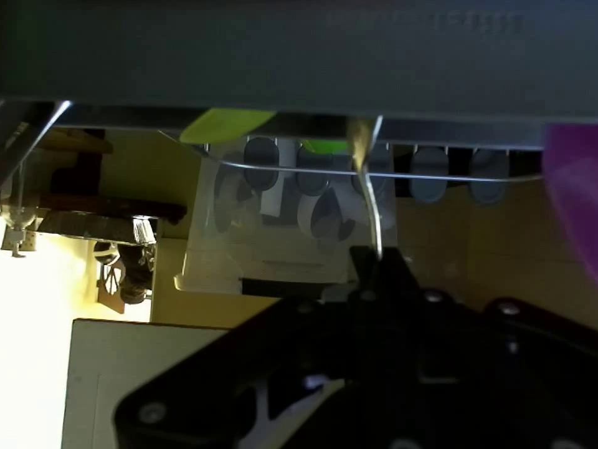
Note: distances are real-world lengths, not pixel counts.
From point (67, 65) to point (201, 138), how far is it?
44mm

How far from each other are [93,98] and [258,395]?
9.5 centimetres

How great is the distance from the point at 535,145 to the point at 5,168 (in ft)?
0.676

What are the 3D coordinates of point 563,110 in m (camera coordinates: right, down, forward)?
(0.067, -0.029, 0.117)

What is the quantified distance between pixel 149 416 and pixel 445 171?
1.415 ft

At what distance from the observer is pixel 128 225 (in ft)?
3.658

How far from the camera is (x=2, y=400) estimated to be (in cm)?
277.1

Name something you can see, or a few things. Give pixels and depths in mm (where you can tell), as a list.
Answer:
- thin wire (299, 169)
- dishrack (261, 62): 126 mm
- silver spoon (362, 153)

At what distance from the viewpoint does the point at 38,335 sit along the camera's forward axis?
10.861ft

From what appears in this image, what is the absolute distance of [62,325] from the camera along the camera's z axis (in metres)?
3.713

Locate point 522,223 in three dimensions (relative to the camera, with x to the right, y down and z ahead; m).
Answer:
(0.400, -0.002, 0.828)

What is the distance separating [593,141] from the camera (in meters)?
0.122

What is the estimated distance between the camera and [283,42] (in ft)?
0.411

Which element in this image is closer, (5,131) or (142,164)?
(5,131)

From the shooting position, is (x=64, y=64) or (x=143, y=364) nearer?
(x=64, y=64)

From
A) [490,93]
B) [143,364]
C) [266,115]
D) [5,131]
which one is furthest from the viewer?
[143,364]

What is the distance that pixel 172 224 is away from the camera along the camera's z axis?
4.013 feet

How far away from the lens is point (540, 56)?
0.118 m
